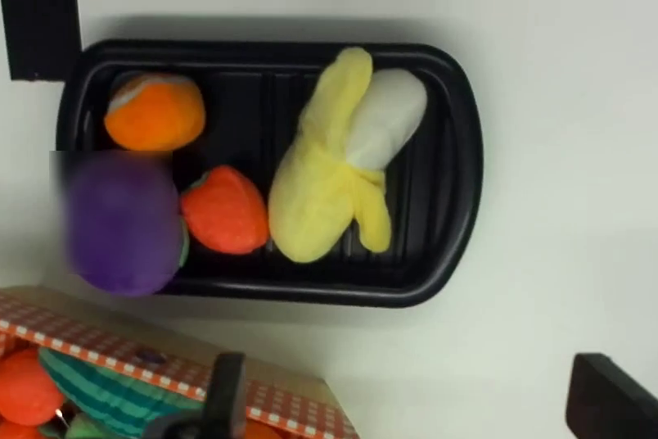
the orange toy at pixel (156, 113) distance from viewpoint	336 mm
the purple round toy at pixel (123, 224) z distance from camera	336 mm
sensor-to-black tray at pixel (466, 164) distance	339 mm
the yellow banana toy at pixel (319, 181) to the orange toy at pixel (156, 113) dist	99 mm
the red toy at pixel (226, 210) physical width	49 mm
depth to the yellow banana toy at pixel (319, 181)	329 mm
